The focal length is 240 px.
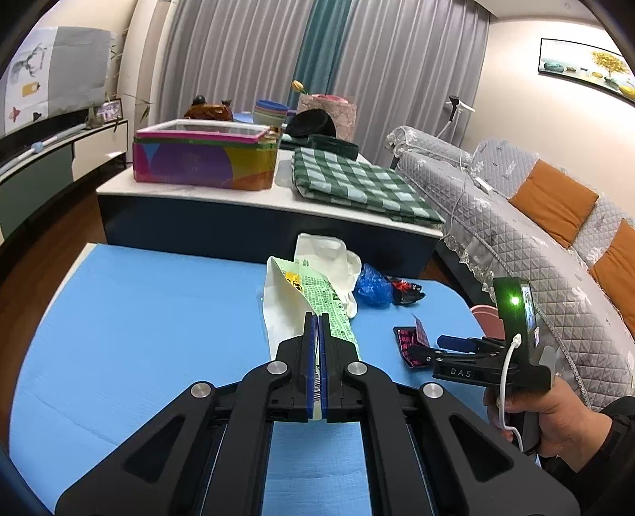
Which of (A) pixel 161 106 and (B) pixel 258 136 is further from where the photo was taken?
(A) pixel 161 106

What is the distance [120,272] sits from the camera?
0.276 m

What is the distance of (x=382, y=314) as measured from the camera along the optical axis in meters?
0.345

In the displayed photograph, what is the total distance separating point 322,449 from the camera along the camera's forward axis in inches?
7.02

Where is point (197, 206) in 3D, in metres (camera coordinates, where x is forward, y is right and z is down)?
(0.308, -0.168, -0.074)

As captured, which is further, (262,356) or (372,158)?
(372,158)

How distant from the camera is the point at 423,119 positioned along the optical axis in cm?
190.8

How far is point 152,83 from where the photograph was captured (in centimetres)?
112.1

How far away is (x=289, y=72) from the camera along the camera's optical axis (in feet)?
5.151

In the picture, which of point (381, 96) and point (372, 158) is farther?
point (372, 158)

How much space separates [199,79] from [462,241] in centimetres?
224.0

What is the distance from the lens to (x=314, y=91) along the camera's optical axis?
1.658 metres

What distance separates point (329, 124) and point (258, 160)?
1.474 ft

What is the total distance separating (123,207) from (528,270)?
105.8cm

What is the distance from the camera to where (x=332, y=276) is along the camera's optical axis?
360 mm

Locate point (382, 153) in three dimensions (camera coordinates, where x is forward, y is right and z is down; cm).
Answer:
(209.4, 60.6, -99.1)

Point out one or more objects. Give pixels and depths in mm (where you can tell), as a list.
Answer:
- colourful box (203, 159): 302 mm
- green checked cloth (357, 187)
- grey sofa (536, 238)
- blue table (139, 318): 235 mm
- low counter (238, 199): 317 mm

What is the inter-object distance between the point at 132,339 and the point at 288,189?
0.311 m
